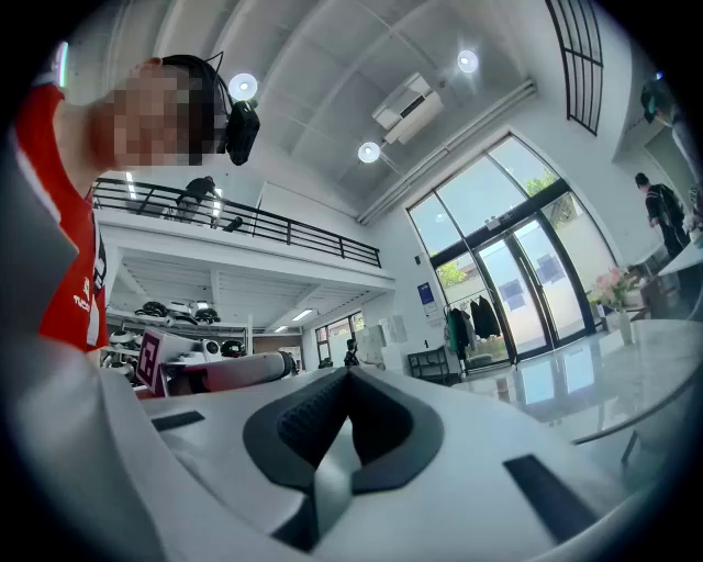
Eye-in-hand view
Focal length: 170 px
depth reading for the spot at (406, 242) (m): 3.59
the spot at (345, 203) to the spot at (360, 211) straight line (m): 0.52
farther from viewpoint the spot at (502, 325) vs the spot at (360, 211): spot at (360, 211)
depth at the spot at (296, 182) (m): 3.45
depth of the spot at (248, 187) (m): 3.34
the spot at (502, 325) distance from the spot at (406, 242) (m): 2.51
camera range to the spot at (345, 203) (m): 4.09
